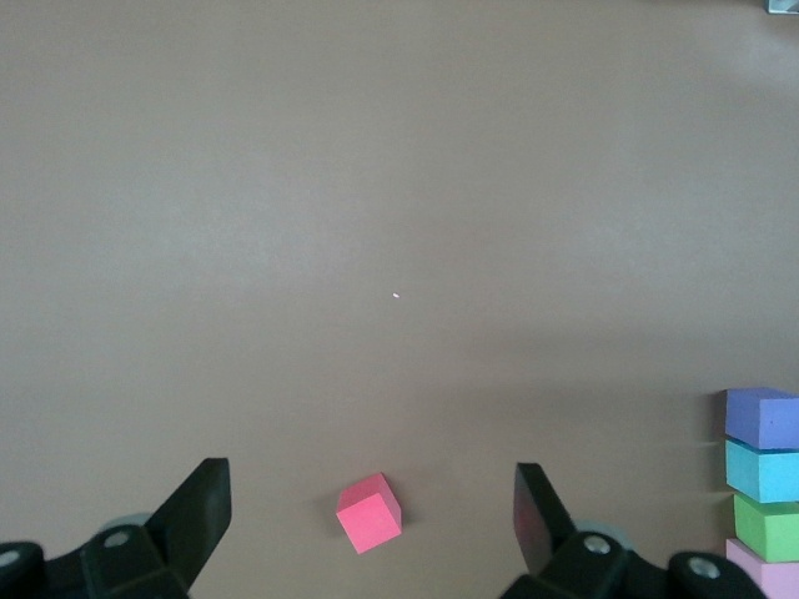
Could you tell me the width of the red block? A rough figure will do.
Answer: 76 millimeters
How far away from the viewer does the red block sit? A rough figure will do.
Answer: 586 millimeters
